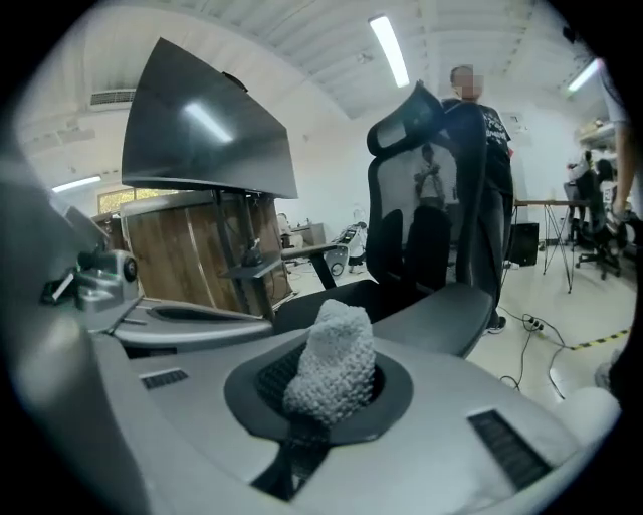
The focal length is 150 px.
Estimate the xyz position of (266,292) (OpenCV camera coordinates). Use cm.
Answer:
(-37.2, 24.5, 96.8)

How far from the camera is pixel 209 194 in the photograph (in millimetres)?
702

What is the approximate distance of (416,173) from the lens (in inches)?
14.94

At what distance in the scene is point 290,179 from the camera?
124.1 centimetres

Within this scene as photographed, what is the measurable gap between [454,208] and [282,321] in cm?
59.4

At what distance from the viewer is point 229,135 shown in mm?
595

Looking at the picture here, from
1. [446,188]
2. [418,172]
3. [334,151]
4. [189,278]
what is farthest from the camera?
[334,151]

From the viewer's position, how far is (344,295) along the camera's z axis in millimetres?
578

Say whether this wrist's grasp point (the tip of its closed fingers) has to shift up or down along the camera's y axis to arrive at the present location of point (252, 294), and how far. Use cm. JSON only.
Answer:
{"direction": "down", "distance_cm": 19.1}

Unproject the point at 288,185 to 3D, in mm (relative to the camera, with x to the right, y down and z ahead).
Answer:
(-282, -592, 1197)

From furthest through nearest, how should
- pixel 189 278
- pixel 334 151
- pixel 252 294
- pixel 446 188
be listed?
1. pixel 334 151
2. pixel 252 294
3. pixel 189 278
4. pixel 446 188

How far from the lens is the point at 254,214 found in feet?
3.320

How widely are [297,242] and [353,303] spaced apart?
2482mm

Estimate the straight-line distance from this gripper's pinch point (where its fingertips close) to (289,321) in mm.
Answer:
424

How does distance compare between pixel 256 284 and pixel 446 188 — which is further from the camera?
pixel 256 284

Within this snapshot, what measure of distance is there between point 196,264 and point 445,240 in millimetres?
1099

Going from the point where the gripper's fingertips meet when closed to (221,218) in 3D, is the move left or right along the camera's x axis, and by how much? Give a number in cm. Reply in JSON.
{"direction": "left", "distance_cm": 52.6}

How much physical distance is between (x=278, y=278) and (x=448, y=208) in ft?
3.532

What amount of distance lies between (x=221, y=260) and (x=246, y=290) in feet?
0.826

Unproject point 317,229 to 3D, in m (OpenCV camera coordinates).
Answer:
(-0.086, -0.523, 3.033)

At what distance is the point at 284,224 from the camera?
2.652 meters

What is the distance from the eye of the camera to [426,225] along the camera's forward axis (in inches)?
14.45

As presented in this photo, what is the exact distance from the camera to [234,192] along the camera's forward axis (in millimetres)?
748

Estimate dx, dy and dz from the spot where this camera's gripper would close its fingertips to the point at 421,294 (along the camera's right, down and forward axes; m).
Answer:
(0.304, 0.062, 0.294)

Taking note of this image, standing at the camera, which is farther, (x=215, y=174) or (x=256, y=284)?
(x=256, y=284)

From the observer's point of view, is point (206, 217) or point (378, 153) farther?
point (206, 217)

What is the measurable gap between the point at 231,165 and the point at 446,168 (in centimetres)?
87.5
